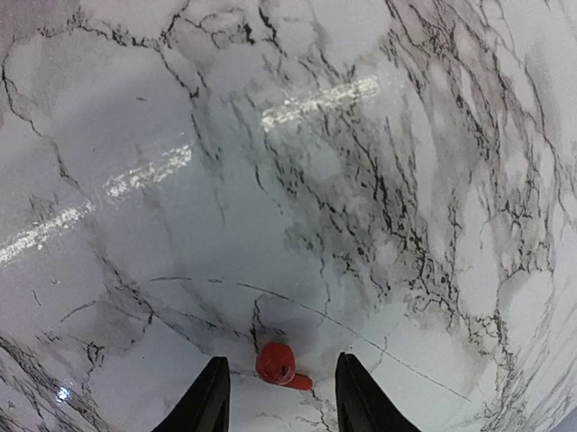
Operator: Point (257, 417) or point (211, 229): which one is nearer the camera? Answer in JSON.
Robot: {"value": "point (211, 229)"}
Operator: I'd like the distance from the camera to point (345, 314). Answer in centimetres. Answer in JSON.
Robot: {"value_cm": 11.4}
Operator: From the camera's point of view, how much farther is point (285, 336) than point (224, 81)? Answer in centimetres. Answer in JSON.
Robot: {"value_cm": 2.9}
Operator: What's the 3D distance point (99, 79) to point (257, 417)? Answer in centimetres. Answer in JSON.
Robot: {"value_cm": 15.2}
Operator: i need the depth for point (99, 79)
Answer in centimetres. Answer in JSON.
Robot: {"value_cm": 7.7}
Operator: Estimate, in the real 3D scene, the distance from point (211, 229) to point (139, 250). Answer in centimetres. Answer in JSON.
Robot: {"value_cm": 2.6}
